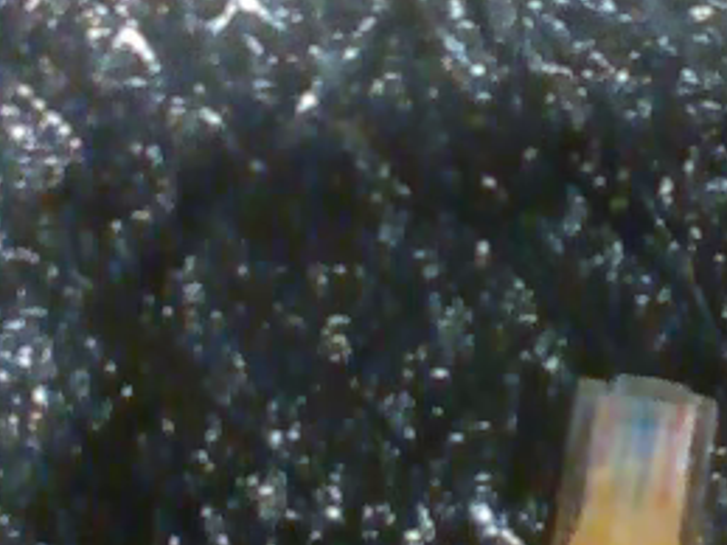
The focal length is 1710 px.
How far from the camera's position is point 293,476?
144mm

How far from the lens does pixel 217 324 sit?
142 mm

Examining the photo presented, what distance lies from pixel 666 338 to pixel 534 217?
15 millimetres

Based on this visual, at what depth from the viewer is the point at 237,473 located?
5.68 inches

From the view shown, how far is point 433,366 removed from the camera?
0.142 metres

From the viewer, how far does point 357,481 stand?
0.144 m

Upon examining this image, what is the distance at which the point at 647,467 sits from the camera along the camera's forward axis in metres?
0.134

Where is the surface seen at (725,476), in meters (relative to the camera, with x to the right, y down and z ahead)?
(0.030, 0.017, 0.142)

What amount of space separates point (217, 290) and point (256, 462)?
1.5cm

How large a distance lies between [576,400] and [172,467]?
0.111 ft

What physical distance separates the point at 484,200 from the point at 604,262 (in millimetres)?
11

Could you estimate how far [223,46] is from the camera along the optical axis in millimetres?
137

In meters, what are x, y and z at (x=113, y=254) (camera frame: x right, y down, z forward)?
(-0.020, -0.001, 0.141)

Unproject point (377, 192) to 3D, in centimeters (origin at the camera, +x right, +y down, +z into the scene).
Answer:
(0.1, -0.6, 13.9)

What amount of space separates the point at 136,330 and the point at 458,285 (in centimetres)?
2.6

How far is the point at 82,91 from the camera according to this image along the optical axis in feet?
0.455

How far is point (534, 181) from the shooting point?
0.138 meters
